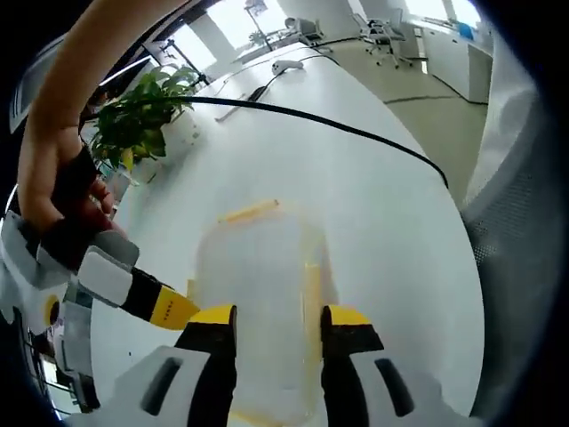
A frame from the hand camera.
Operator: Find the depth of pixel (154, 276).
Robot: about 309mm
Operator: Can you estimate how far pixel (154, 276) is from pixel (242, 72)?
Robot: about 1286mm
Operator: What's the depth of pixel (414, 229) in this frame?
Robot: about 161mm
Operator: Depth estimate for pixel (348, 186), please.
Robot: about 221mm
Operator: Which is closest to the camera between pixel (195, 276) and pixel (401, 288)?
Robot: pixel (401, 288)
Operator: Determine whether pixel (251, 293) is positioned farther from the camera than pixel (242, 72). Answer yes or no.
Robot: no
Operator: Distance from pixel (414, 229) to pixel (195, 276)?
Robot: about 299mm
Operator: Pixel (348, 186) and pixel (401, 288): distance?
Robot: about 136mm
